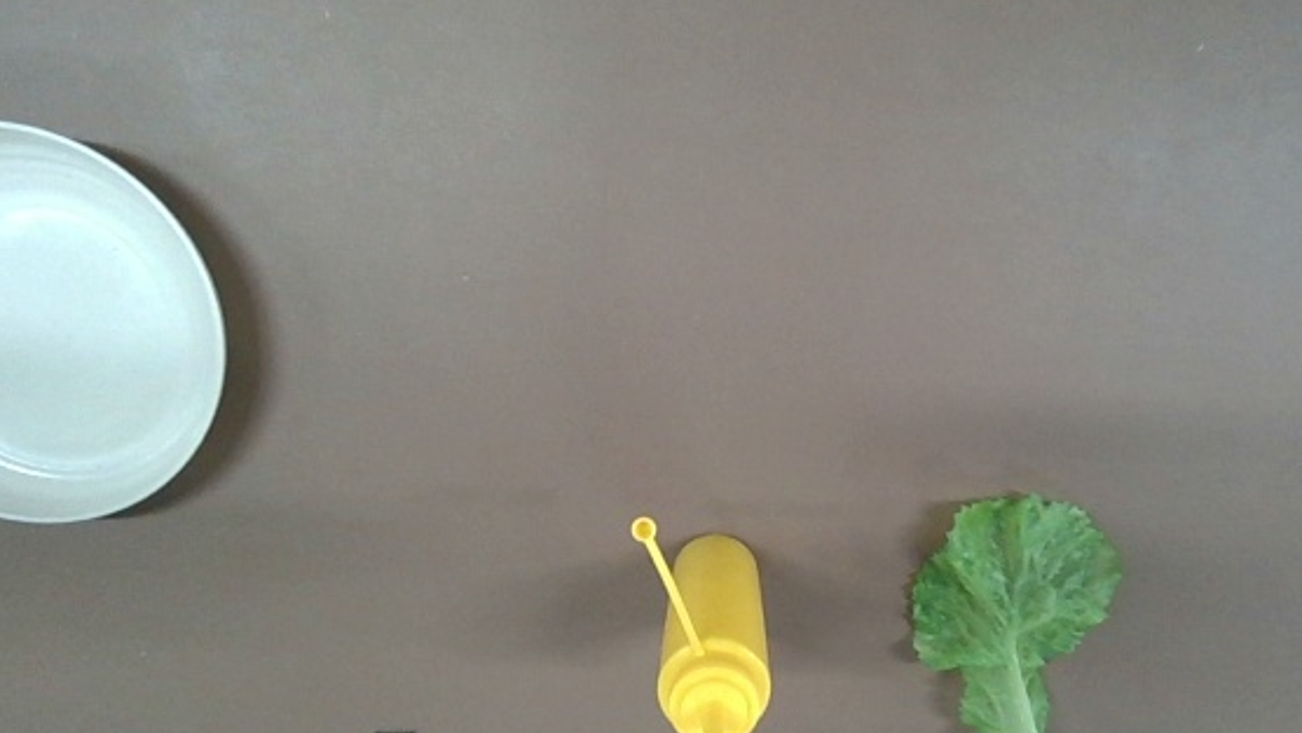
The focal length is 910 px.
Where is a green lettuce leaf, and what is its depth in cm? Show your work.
Position in the image: (1024, 572)
Edges: (914, 606), (1067, 651)
Apparent size = sqrt((1067 - 914)^2 + (651 - 606)^2) = 159 px
Real size ≈ 9.3 cm
Depth = focal length * real size / apparent size = 910 * 9.3 / 159 = 53.2 cm
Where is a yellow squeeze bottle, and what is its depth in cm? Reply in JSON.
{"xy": [713, 666], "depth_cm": 37.0}
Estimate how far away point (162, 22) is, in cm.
43.8
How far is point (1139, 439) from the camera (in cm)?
50.8
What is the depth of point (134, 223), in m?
0.449
